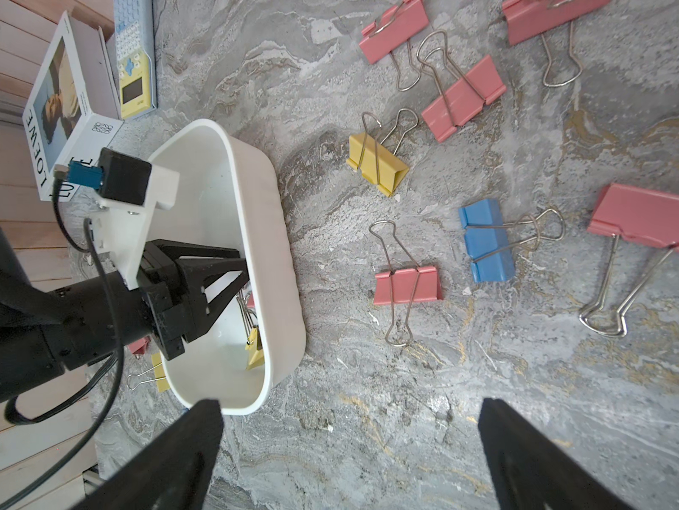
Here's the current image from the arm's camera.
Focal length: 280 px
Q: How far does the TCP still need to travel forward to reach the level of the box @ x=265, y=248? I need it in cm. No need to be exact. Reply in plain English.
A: The approach-axis offset between the TCP and the box @ x=265, y=248 is 16 centimetres.
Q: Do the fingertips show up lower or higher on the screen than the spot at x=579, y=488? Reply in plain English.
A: The fingertips are higher in the image.
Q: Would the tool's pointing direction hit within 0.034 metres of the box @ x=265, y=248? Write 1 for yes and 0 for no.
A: 0
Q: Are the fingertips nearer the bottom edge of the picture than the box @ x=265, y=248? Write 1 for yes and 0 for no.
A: 1.
